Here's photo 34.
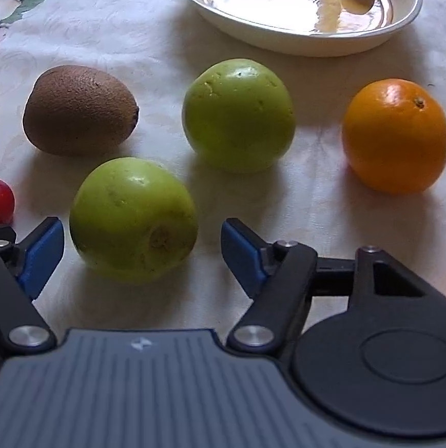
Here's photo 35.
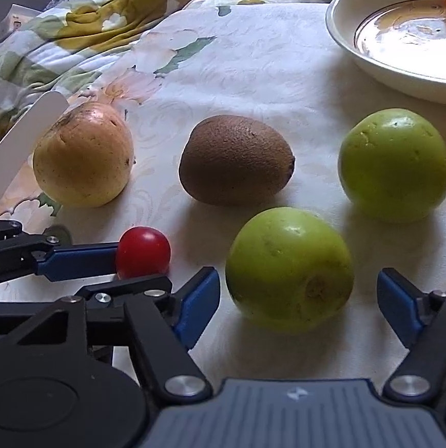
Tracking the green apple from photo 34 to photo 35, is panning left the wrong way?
Yes
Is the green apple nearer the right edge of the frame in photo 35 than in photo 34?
Yes
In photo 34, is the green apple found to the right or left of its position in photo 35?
Left
